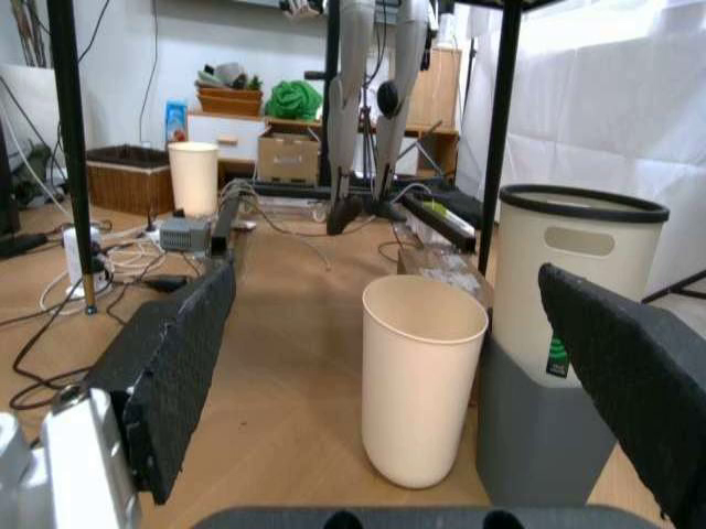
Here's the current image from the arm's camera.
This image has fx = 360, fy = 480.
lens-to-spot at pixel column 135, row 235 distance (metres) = 1.57
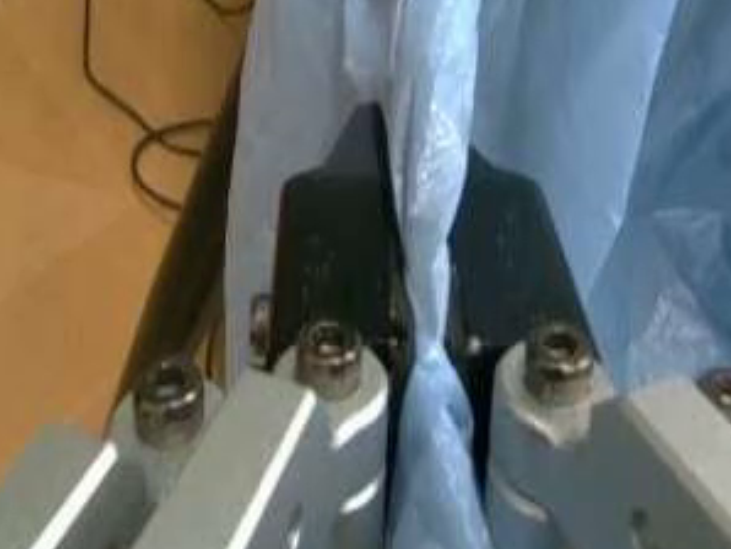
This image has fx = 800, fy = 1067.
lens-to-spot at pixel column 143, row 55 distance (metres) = 1.12
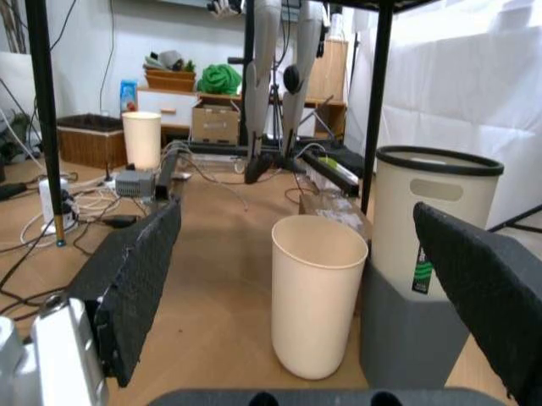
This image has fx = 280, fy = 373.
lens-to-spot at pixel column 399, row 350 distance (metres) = 0.56
